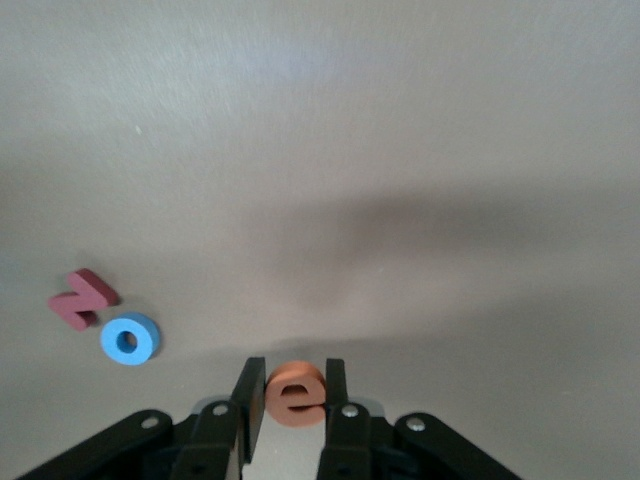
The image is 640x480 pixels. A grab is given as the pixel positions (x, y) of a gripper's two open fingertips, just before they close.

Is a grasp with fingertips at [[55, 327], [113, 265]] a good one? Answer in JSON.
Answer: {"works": true}

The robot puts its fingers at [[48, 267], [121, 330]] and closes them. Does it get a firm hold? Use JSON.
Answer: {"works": false, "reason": "blocked"}

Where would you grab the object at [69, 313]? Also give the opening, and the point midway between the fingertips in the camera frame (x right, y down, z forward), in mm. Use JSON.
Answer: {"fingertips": [[45, 313], [126, 284]], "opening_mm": 46, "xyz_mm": [-115, 28, 186]}

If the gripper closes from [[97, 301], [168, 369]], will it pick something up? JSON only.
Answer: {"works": false, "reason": "blocked"}

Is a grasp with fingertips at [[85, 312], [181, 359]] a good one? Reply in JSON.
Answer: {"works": false, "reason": "blocked"}

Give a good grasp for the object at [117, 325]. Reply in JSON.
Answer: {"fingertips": [[128, 380], [139, 288]]}

